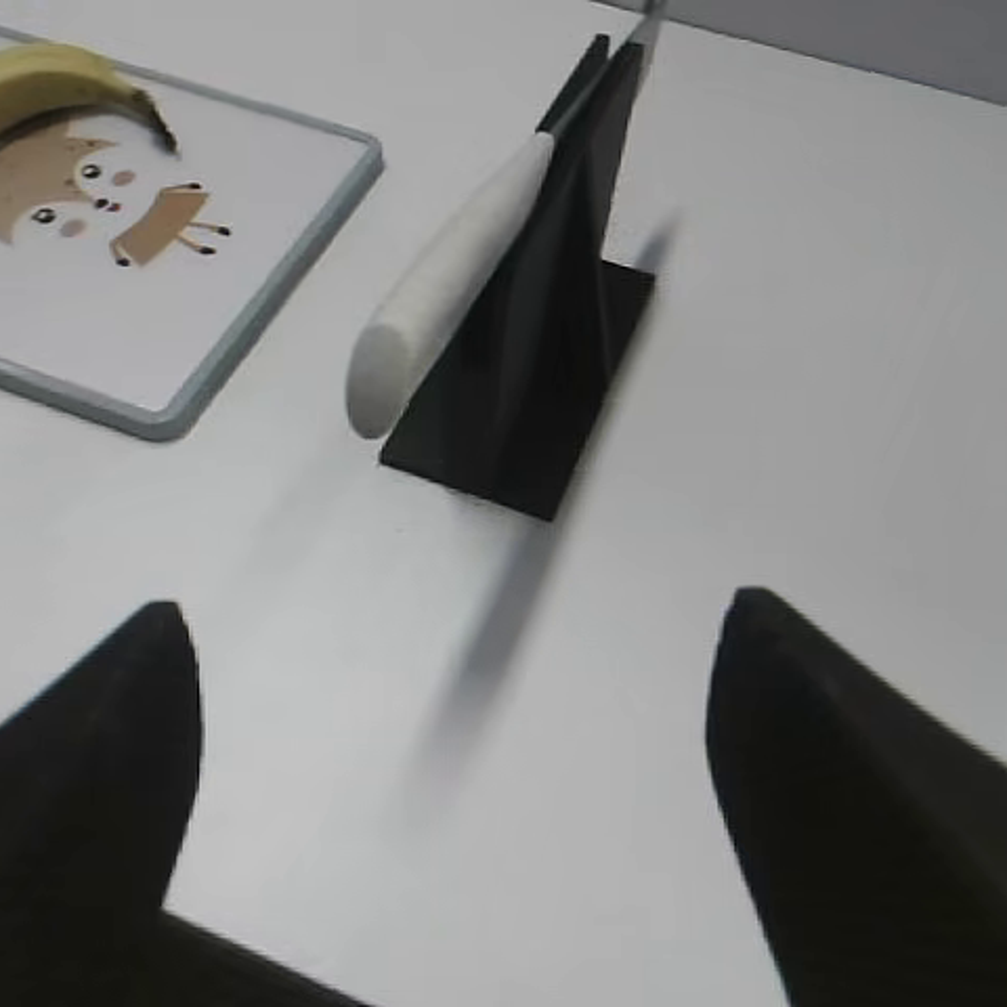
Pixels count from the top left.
estimated width of the pale knife handle: 2.0 cm.
the pale knife handle distance from lens: 27.6 cm.
